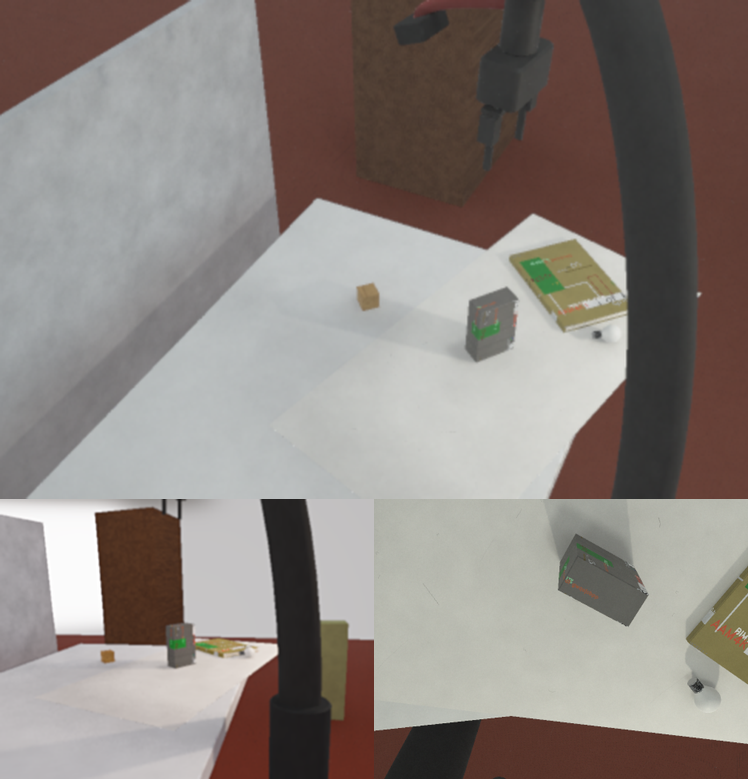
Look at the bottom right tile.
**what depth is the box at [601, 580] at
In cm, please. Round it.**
approximately 38 centimetres

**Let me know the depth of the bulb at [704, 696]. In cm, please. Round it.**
approximately 50 centimetres

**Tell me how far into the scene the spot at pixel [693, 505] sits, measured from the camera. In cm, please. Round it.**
approximately 45 centimetres

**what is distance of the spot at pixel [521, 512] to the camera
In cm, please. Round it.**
approximately 46 centimetres

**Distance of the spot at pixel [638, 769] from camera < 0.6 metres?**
no

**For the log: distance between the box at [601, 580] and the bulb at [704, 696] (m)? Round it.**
approximately 0.19 metres

